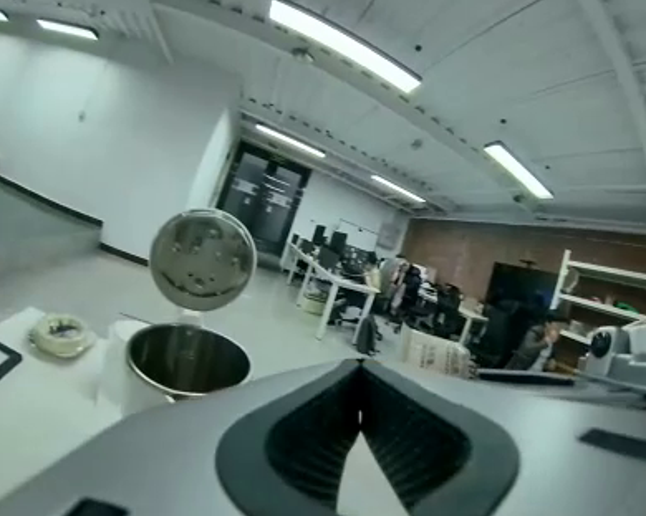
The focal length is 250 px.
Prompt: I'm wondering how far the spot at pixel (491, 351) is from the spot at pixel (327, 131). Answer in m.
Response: 4.071 metres

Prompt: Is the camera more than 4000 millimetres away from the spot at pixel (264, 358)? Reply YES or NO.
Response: NO

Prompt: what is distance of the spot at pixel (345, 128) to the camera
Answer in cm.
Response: 348.0 centimetres

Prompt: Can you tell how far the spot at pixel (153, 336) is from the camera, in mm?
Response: 255 millimetres

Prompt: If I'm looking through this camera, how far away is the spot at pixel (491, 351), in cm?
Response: 261.4 centimetres

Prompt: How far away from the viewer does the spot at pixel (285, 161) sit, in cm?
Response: 471.6 centimetres

